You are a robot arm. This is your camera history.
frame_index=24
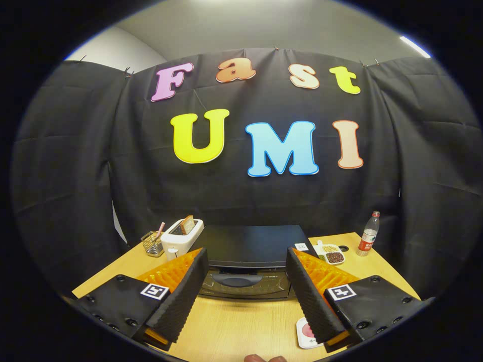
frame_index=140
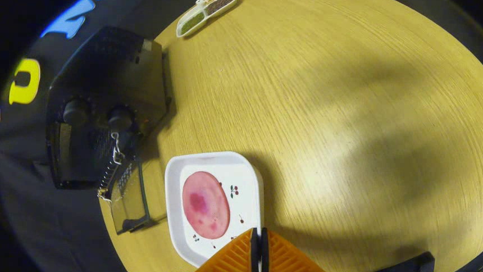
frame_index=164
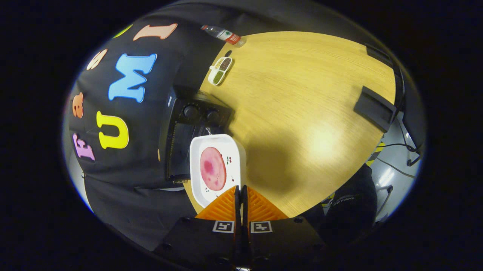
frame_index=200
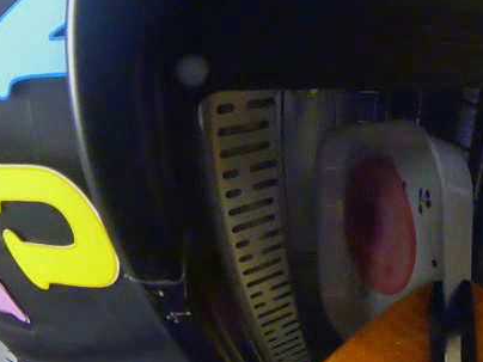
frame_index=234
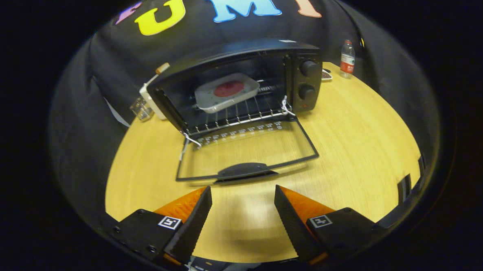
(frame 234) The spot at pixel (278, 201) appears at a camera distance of 12.6 centimetres.
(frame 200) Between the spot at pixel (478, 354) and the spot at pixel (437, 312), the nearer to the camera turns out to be the spot at pixel (478, 354).
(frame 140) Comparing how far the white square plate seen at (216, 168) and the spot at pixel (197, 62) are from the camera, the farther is the spot at pixel (197, 62).
